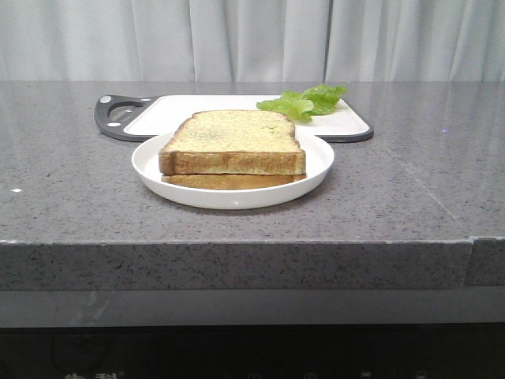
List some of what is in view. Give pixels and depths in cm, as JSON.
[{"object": "green lettuce leaf", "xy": [320, 99], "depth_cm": 54.7}, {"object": "white round plate", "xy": [145, 152], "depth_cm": 37.7}, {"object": "white grey curtain", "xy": [42, 41], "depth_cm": 81.9}]
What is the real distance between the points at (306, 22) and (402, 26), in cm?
19.8
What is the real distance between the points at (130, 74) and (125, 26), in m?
0.10
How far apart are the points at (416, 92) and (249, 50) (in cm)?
38.7
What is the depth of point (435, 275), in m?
0.27
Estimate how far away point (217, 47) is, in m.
0.81
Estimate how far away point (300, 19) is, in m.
0.79
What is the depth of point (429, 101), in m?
0.89
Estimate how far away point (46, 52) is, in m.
0.83
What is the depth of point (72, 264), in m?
0.26
